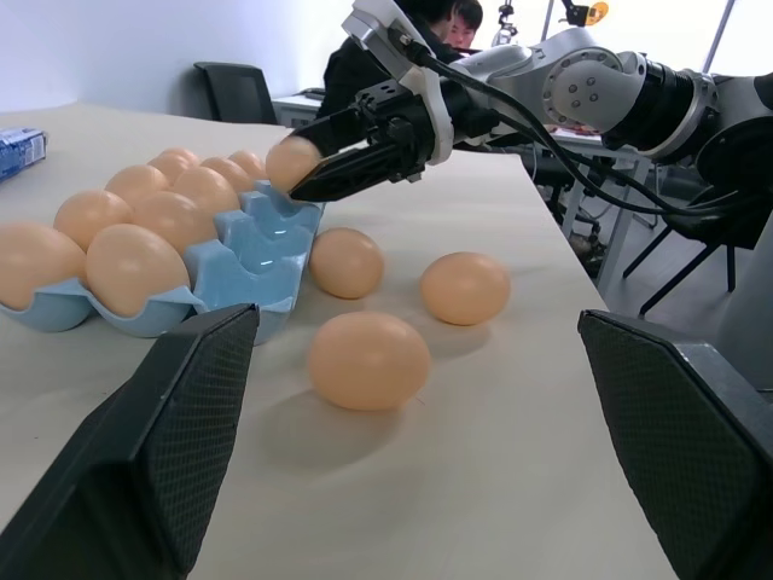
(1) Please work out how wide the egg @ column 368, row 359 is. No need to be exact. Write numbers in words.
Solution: five centimetres
